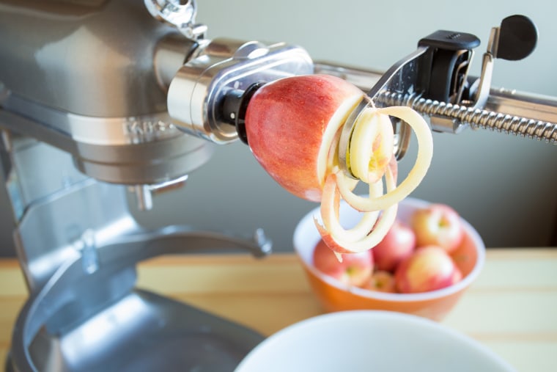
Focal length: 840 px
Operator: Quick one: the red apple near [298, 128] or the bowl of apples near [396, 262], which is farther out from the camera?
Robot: The bowl of apples.
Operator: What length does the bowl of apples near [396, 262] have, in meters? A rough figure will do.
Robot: 0.19 m.
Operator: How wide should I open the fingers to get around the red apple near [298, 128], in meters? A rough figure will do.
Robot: 0.07 m.
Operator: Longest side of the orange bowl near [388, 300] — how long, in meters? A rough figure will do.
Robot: 0.18 m.
